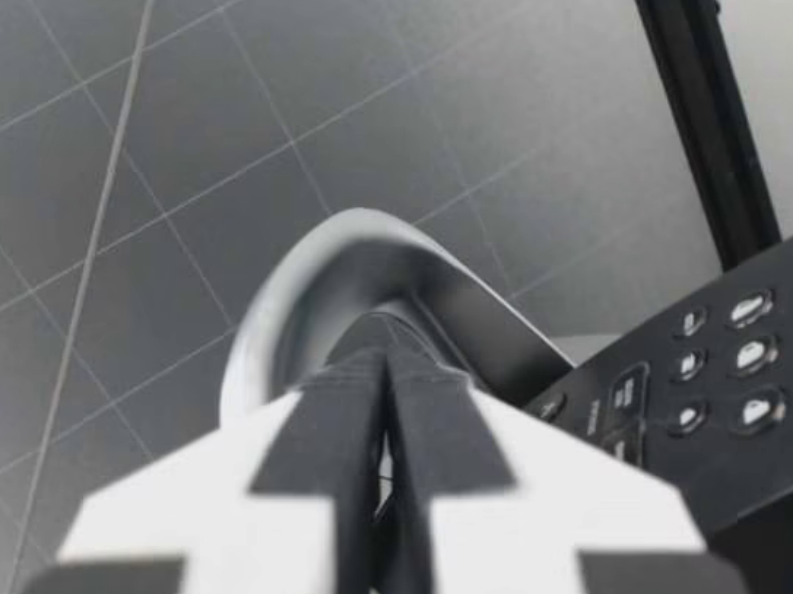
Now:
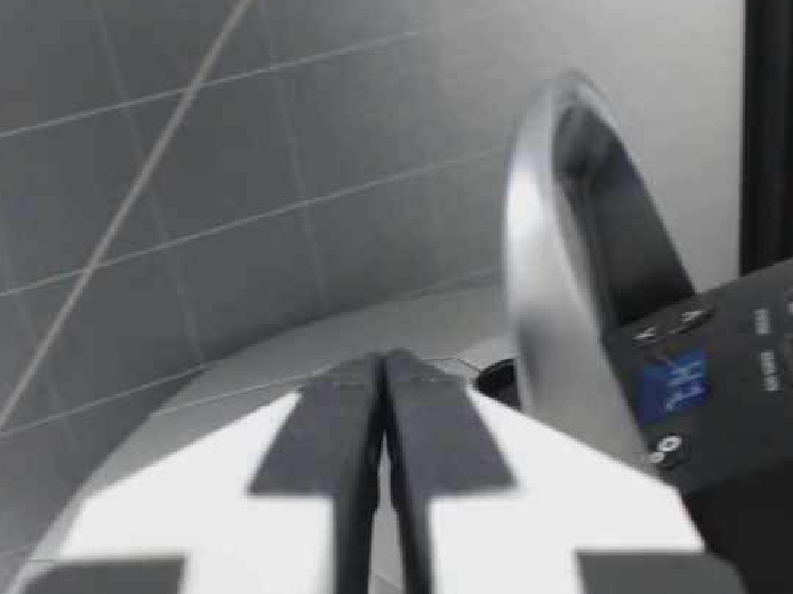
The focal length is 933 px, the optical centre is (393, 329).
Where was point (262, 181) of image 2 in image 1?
[192, 323]
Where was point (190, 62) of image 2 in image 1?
[86, 236]
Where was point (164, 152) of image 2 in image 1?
[87, 324]
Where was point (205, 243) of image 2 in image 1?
[154, 393]
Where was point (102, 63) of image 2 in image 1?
[3, 262]
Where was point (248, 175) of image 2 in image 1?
[177, 321]
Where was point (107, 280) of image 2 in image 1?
[70, 453]
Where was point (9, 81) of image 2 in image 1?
out of view
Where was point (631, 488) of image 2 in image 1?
on the gripper
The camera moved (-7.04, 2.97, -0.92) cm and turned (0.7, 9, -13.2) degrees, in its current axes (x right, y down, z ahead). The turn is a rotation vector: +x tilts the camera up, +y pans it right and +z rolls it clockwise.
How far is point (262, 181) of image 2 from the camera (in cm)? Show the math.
Same point in image 1: (192, 323)
Lens distortion: small
With the camera's turn undone = (192, 323) rotated by (-0.7, -9, 13.2) degrees = (39, 269)
Shift in x = 39 - 262 = -223 px
Pixels from centre = 39 - 393 = -354 px
Depth = (focal length * move right - pixels from centre * move ahead) / shift = (933 * (-7.04) - (-354) * (-0.92)) / (-223) = (-6568.32 - 325.68) / (-223) = -6894 / (-223) = 30.9 cm
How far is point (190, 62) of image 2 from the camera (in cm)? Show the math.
Same point in image 1: (86, 236)
Lens distortion: small
With the camera's turn undone = (86, 236) rotated by (-0.7, -9, 13.2) degrees = (-54, 152)
Shift in x = -54 - 190 = -244 px
Pixels from centre = -54 - 393 = -447 px
Depth = (focal length * move right - pixels from centre * move ahead) / shift = (933 * (-7.04) - (-447) * (-0.92)) / (-244) = (-6568.32 - 411.24) / (-244) = -6979.56 / (-244) = 28.6 cm
